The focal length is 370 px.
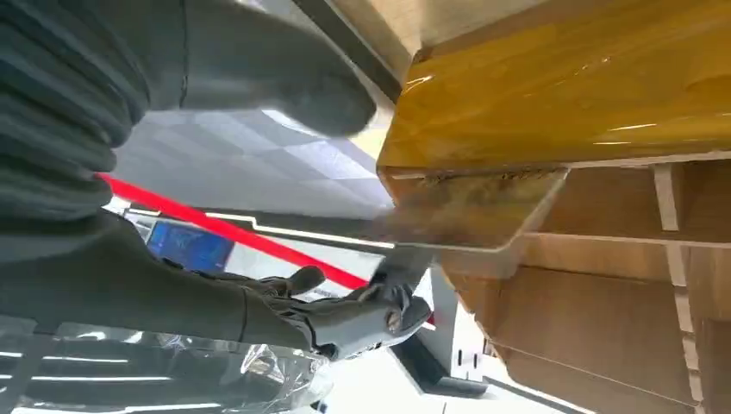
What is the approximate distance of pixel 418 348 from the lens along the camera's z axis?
1202mm

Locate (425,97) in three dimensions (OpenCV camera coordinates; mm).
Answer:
(26, -50, 166)

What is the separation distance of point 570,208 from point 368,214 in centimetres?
354.5

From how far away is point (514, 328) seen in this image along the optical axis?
8.78 inches

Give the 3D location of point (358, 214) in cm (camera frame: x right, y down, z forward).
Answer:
(-8.2, 4.7, 381.9)

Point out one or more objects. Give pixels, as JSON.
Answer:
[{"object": "see-through card", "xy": [470, 215]}]

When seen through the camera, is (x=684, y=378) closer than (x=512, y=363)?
Yes

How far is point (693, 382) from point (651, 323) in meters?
0.04

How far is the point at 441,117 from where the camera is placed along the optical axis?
0.15 meters

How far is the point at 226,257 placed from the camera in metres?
5.37

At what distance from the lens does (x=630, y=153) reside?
0.10 m

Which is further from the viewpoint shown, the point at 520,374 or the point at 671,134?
the point at 520,374

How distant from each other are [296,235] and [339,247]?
865 mm

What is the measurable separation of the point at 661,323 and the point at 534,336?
6.1 cm

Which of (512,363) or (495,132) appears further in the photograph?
(512,363)

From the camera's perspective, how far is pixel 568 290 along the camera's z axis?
0.21m

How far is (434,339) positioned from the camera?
47.59 inches

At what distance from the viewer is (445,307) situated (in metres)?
1.22
